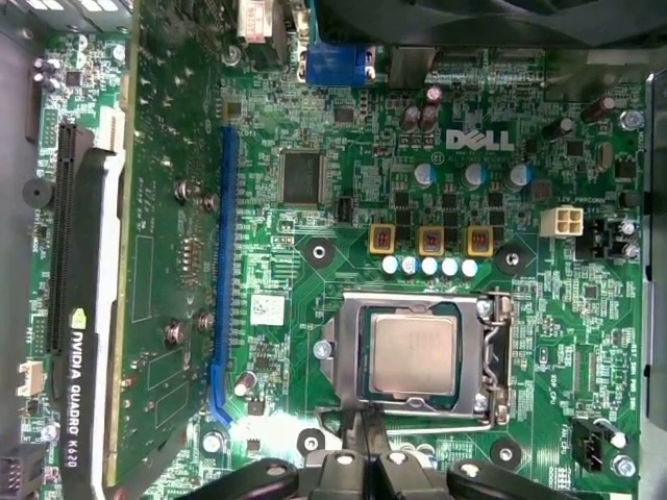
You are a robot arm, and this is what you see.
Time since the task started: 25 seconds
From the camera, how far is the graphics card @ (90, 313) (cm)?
9.4 cm.
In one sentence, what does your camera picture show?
It shows the inside of a desktop computer, with a green motherboard, a processor and a graphics card, and my gripper at the bottom.
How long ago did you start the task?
25 seconds ago
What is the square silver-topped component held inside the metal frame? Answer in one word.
Processor
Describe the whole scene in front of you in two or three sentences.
I'm looking down into an open computer with a green Dell motherboard. A processor sits in a metal-framed socket near the middle, and an NVIDIA Quadro K620 graphics card stands on the left. My dark gripper reaches in from the bottom edge.
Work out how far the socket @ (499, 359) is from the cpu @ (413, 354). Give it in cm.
3.3 cm.
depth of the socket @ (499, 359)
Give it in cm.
15.7 cm.
